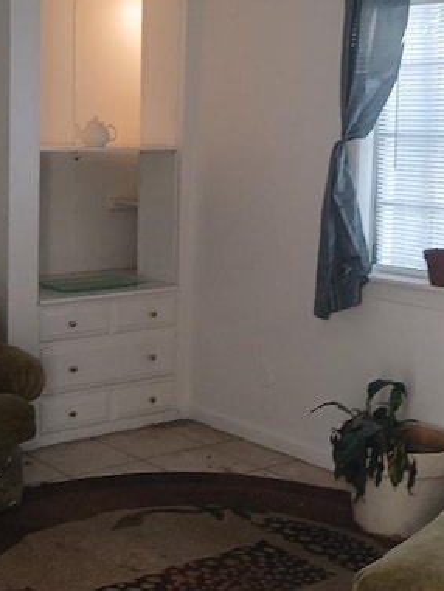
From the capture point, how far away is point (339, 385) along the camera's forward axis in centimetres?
447

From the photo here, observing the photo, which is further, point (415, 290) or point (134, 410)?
point (134, 410)

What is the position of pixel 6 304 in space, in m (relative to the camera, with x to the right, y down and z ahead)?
(-0.93, 0.04, 4.46)

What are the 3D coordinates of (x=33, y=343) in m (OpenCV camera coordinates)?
(-0.83, 0.21, 4.54)

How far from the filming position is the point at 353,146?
14.0ft

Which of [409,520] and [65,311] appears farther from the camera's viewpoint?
[65,311]

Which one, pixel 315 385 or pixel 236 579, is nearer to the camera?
pixel 236 579

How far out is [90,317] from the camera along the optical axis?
15.4ft

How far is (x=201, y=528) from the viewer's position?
386 cm

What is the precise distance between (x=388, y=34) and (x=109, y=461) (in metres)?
2.11

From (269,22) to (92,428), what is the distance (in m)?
2.00

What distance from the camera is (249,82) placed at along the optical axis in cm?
470

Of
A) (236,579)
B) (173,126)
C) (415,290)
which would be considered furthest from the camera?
(173,126)

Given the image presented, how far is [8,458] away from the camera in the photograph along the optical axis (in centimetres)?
381

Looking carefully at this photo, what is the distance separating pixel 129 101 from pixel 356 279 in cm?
174

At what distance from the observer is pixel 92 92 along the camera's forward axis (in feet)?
16.9

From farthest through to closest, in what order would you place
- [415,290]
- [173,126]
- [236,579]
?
1. [173,126]
2. [415,290]
3. [236,579]

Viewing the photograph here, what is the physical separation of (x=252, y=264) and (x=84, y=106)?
3.93 feet

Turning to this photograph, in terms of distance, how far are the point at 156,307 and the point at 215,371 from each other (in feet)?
1.37

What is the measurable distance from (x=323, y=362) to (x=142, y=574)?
4.65 ft

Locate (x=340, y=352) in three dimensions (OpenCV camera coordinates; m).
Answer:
(0.49, 0.24, 4.44)

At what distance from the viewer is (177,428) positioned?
5.02 m

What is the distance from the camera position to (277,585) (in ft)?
11.2
